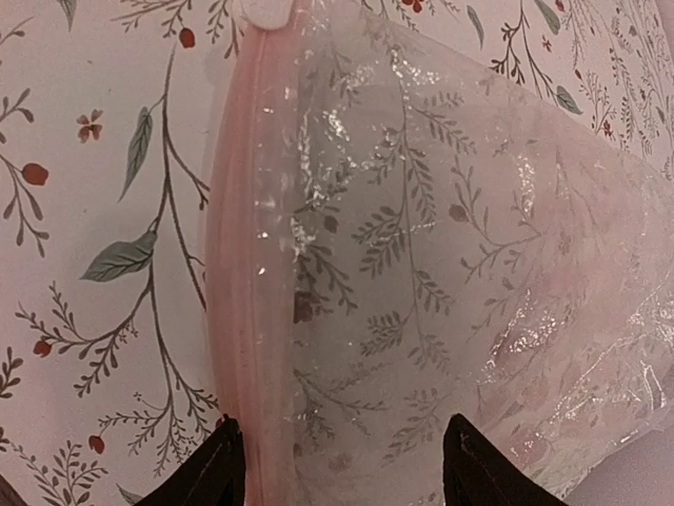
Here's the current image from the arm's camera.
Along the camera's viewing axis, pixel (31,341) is 0.093 m out.
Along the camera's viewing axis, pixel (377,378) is 0.149 m out.
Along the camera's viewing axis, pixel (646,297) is 0.261 m out.
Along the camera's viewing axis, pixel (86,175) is 0.096 m out.
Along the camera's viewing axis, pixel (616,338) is 0.243 m out.
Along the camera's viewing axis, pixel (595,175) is 0.201 m out.
